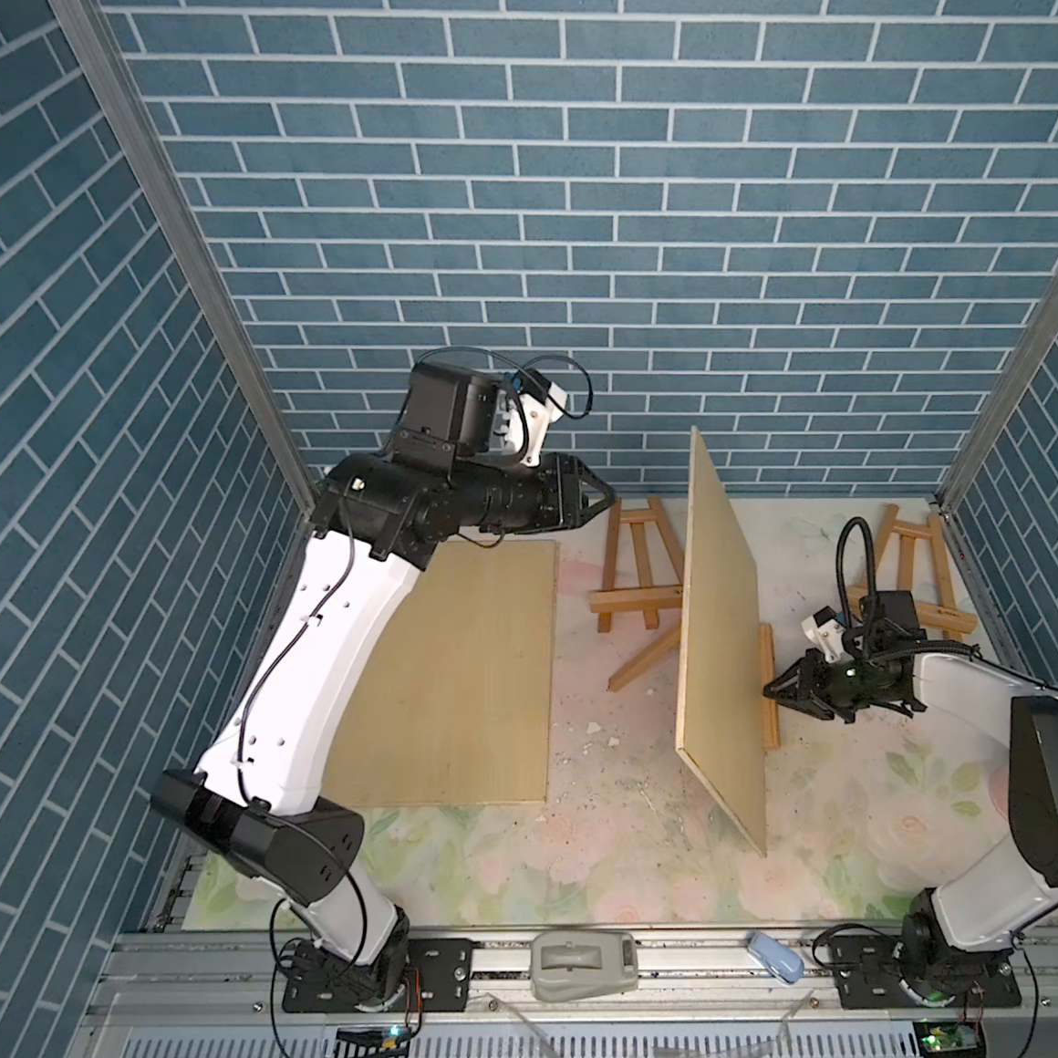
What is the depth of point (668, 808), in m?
0.879
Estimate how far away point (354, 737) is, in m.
0.935
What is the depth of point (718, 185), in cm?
84.9
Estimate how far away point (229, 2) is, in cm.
71.4
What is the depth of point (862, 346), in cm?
102.9
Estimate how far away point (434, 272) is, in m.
0.939
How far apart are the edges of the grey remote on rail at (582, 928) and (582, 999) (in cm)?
7.4
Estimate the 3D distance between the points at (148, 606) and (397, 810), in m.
0.399
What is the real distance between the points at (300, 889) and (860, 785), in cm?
71.5
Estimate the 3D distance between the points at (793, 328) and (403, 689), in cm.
78.6
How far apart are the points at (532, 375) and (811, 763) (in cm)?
63.8
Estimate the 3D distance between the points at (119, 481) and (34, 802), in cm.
35.1
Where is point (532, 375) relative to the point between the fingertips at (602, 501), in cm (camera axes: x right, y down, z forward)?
-6.4, -10.9, -6.3
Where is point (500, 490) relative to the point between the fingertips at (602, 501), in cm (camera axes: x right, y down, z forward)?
-8.5, 0.1, -11.6
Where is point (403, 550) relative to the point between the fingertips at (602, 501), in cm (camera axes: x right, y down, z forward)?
-13.4, 5.2, -21.8
